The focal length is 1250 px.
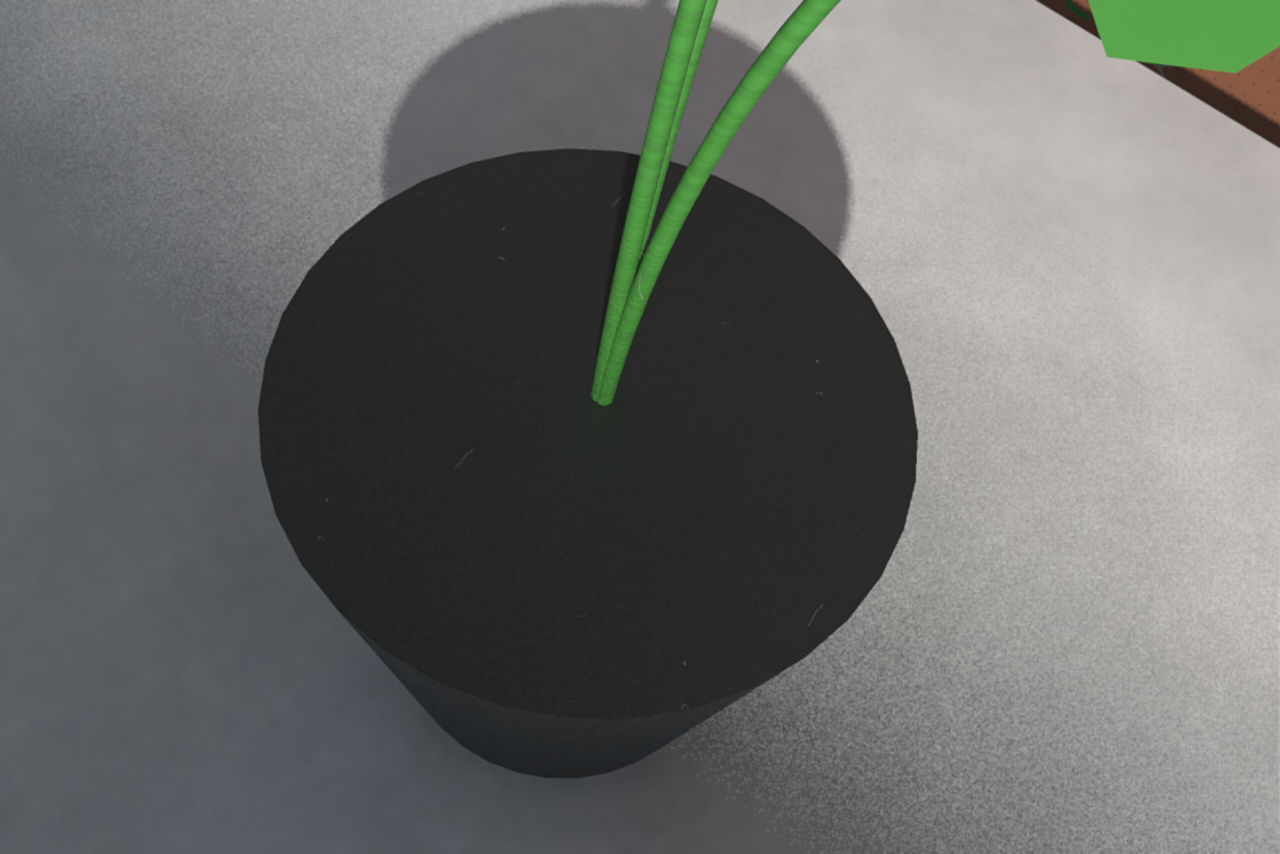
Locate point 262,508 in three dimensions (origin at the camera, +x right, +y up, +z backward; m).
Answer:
(-0.118, -0.026, -0.391)

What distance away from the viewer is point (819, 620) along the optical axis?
0.829 feet

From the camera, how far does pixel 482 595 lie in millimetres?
247

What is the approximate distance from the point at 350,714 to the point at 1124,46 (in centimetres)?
29.1

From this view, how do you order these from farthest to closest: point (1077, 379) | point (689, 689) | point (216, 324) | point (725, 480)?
1. point (1077, 379)
2. point (216, 324)
3. point (725, 480)
4. point (689, 689)

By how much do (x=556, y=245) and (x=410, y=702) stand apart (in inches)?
5.95

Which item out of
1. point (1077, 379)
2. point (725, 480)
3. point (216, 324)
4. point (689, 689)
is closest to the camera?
point (689, 689)

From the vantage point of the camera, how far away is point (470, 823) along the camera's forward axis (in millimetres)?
351

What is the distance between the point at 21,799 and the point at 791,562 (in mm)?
229

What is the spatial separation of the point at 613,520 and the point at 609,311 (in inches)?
1.73

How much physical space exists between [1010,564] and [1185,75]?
404mm

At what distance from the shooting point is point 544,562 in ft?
0.83

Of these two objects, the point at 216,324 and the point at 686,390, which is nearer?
the point at 686,390

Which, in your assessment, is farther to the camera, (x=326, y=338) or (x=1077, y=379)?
(x=1077, y=379)

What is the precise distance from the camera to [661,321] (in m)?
0.28

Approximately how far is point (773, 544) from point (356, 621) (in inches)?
3.38

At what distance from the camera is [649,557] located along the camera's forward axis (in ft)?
0.84

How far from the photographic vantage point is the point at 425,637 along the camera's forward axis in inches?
9.52

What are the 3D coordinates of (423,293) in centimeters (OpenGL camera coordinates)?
(-4.9, 3.0, -28.2)

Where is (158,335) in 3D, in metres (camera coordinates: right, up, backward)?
(-0.161, 0.031, -0.418)

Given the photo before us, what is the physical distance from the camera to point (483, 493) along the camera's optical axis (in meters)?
0.26

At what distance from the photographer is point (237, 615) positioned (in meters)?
0.37
